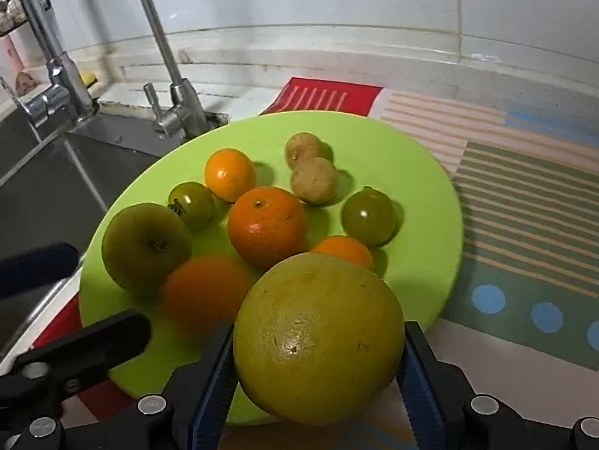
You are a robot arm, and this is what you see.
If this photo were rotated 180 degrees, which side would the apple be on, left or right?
right
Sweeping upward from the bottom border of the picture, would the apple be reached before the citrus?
no
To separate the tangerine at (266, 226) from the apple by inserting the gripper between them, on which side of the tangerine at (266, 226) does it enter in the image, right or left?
left
